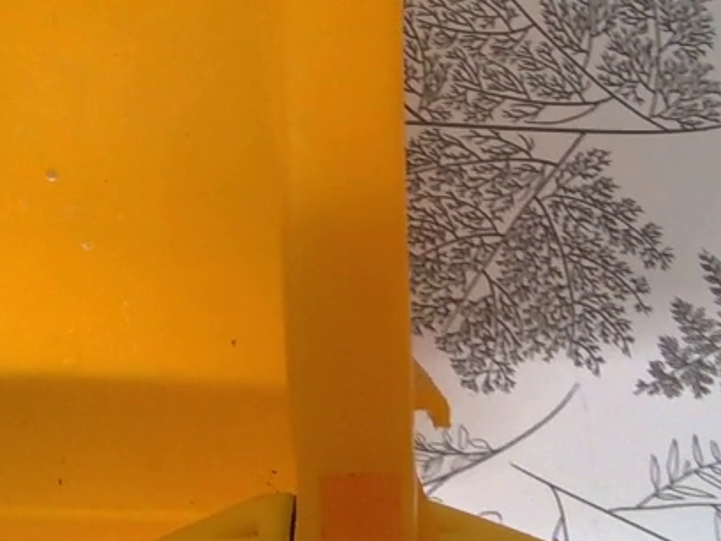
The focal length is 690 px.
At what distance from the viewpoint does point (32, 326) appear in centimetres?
13.7

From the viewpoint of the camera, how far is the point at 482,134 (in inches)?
5.89

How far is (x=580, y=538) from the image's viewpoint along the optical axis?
0.502 feet

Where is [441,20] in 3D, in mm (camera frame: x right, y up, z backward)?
(17, 54, -149)

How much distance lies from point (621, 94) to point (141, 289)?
0.11 meters

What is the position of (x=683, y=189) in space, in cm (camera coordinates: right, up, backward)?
(7.1, 1.8, -15.3)

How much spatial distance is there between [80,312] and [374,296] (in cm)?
9.5

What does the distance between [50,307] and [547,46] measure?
0.389 feet

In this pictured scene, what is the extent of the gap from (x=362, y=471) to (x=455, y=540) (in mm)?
20

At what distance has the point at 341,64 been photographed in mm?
65

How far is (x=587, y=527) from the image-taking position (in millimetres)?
153

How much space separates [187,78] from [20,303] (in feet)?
0.19

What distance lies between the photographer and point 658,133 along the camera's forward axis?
0.15m

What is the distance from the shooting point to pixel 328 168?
65mm

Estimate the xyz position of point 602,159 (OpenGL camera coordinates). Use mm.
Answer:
(52, 24, -152)

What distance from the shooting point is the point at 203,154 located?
0.14m

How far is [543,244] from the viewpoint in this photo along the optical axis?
151 mm

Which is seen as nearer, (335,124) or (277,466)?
(335,124)

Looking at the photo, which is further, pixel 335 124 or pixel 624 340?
pixel 624 340

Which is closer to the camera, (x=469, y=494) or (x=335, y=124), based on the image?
(x=335, y=124)
